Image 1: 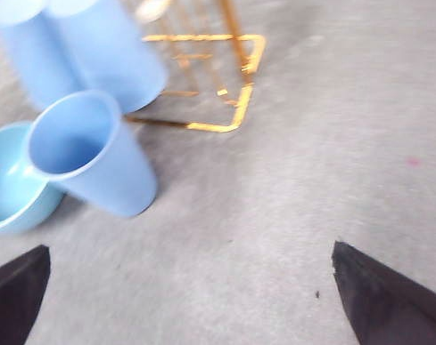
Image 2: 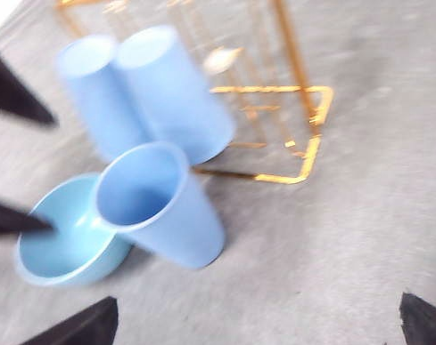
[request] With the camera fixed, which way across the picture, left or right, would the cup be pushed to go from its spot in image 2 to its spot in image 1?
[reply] Left
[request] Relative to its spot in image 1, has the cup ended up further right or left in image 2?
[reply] Right
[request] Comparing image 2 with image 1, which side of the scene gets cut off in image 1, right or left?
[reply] Left
